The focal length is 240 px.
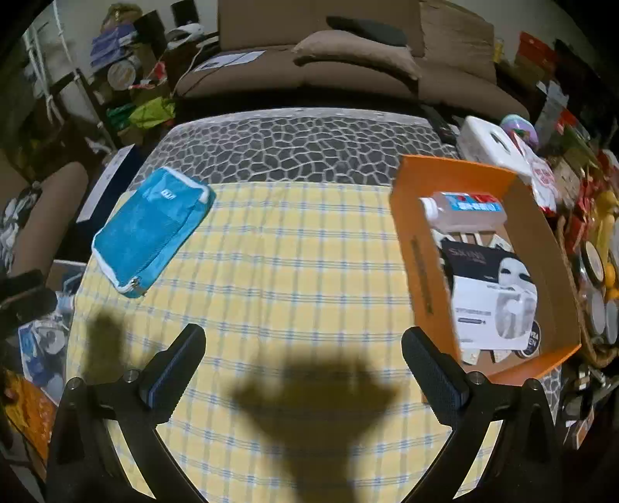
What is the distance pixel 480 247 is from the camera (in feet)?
0.93

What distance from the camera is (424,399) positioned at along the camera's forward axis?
0.21 metres

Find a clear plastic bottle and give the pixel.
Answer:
[462, 209]

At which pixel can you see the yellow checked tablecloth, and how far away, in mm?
[293, 271], 304 mm

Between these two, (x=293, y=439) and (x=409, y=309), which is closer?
(x=293, y=439)

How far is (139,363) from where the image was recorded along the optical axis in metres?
0.24

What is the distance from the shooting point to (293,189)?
36.9 centimetres

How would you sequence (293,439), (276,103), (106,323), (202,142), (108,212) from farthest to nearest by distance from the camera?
(276,103) > (108,212) > (202,142) > (106,323) > (293,439)

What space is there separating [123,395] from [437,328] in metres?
0.24

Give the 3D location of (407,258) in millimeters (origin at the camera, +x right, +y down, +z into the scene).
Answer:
(134, 2, 289)

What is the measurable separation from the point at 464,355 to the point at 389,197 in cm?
25.3

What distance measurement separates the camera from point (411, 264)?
10.81 inches

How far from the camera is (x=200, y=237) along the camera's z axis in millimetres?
334

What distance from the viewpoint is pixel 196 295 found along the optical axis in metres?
0.29

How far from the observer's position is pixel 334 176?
1.262 feet

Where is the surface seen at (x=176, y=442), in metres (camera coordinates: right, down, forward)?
(-0.156, 0.227, 0.194)

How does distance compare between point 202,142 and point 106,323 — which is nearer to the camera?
point 106,323

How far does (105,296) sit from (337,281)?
37.2 centimetres

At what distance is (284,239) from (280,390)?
0.638 feet
